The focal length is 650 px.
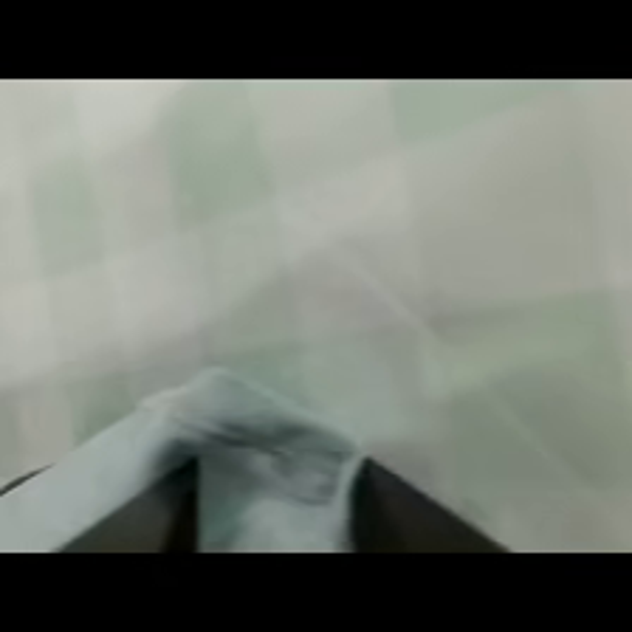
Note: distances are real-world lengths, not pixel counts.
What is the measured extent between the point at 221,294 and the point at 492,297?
0.247 feet

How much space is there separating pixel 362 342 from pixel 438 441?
1.12 inches

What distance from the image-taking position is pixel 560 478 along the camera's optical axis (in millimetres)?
129

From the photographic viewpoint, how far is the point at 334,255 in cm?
15.3

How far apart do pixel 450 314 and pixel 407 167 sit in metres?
0.033

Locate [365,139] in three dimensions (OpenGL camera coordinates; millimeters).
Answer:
(21, 48, -146)

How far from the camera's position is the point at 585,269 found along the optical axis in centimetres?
12.0

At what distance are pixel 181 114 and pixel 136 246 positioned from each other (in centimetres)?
4.2

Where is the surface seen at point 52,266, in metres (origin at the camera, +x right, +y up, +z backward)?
(-0.078, 0.030, -0.228)

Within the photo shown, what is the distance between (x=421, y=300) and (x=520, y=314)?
0.021 meters

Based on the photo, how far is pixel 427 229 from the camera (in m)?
0.138

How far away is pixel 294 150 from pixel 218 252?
0.117 feet

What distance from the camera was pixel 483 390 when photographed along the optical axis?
0.137 m

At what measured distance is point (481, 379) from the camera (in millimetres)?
137

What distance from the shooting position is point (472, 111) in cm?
13.0

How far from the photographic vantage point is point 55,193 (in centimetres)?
22.2

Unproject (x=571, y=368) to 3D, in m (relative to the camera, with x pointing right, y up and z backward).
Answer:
(0.057, -0.003, -0.125)

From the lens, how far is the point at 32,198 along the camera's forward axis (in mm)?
231
